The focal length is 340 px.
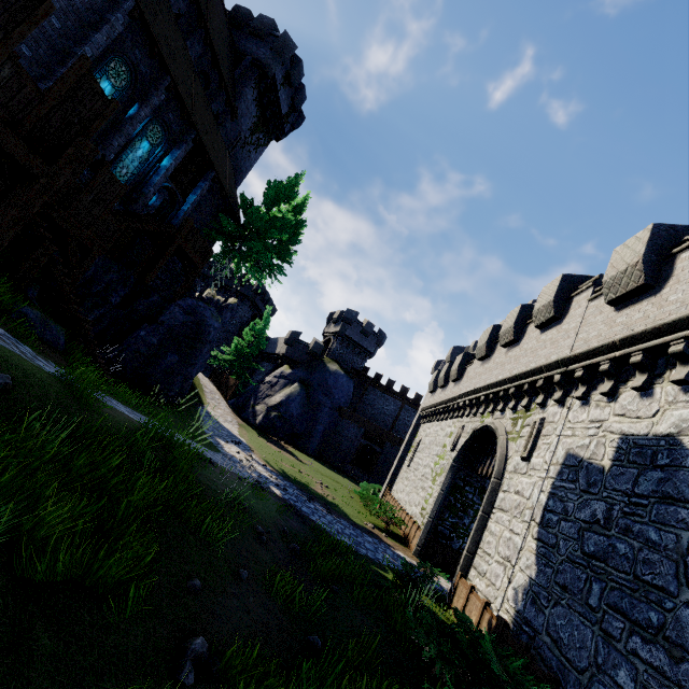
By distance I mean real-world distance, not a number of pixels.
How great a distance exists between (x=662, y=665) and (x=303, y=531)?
7968mm

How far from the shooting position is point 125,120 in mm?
15562

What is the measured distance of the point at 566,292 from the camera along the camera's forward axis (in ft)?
41.4

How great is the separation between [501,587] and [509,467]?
374cm

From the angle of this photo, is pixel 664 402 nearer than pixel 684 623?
No

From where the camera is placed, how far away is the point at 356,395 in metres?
45.1

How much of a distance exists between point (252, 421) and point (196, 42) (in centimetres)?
2903

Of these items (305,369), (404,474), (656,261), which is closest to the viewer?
(656,261)

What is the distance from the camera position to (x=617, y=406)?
8.39m

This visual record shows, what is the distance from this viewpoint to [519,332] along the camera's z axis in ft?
50.4

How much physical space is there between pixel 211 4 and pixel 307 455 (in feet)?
109

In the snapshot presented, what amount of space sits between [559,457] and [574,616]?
3.87m

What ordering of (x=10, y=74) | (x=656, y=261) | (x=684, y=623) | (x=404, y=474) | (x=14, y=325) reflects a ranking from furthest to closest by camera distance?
(x=404, y=474), (x=656, y=261), (x=14, y=325), (x=10, y=74), (x=684, y=623)

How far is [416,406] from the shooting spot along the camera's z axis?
45.8m

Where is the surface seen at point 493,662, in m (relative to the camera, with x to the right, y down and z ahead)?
(2.41, 5.15, 5.58)

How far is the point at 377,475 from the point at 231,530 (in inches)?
1239

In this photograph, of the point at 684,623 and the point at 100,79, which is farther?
the point at 100,79

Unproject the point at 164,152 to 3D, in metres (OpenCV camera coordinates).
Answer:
(-9.56, -10.19, 18.27)

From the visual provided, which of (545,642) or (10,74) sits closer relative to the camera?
(10,74)

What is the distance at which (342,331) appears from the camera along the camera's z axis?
4288 cm

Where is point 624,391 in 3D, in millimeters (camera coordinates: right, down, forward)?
(6837, 1142, 8398)

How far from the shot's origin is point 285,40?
26891mm

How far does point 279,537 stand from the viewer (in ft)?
27.6
